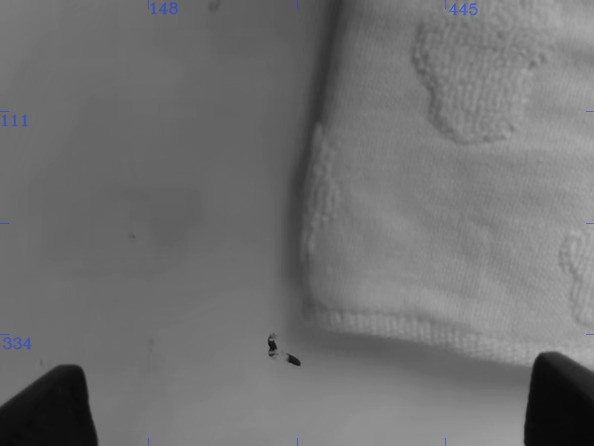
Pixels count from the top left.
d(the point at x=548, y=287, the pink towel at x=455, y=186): 4 cm
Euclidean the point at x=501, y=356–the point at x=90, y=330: 12 cm
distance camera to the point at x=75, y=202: 17 cm
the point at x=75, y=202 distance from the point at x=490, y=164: 12 cm
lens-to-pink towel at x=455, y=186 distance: 15 cm
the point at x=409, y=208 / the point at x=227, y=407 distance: 8 cm
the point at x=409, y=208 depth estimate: 16 cm
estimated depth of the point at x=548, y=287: 16 cm
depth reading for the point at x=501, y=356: 16 cm
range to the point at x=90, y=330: 17 cm
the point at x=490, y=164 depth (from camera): 15 cm
